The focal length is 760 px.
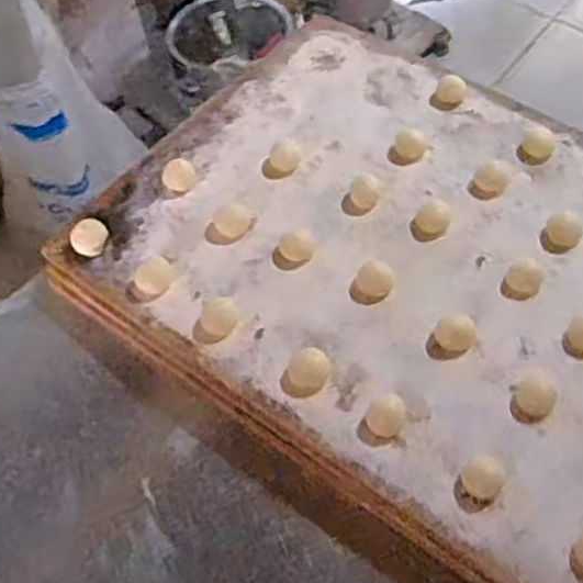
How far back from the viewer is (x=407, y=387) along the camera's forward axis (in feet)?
2.019

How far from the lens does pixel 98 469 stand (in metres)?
0.666

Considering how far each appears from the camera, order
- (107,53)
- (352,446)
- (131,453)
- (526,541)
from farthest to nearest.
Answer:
1. (107,53)
2. (131,453)
3. (352,446)
4. (526,541)

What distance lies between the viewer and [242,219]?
73.2 cm

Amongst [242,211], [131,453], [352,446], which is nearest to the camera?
[352,446]

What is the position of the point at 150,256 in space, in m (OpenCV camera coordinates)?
(-0.127, -0.032, 0.725)

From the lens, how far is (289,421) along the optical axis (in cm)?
62.3

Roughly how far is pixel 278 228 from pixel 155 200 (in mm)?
127

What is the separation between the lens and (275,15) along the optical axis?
6.068 ft

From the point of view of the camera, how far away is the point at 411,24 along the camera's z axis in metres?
2.145

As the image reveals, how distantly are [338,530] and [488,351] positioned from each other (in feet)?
0.624

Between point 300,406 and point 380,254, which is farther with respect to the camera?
point 380,254

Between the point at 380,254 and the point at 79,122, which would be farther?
the point at 79,122

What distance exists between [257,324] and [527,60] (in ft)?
5.810

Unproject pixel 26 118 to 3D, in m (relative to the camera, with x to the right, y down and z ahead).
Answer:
(-0.473, -0.313, 1.470)

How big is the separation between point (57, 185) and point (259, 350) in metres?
1.107

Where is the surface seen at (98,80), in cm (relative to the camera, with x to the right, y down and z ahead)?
(-48.1, -53.3, 203.2)

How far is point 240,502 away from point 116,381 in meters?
0.165

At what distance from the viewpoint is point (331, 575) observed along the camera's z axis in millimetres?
589

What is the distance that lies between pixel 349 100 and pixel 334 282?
0.232 meters

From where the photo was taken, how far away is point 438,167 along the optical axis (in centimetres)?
73.6

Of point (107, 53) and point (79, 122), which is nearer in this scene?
point (79, 122)

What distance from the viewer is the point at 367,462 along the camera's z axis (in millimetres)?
587
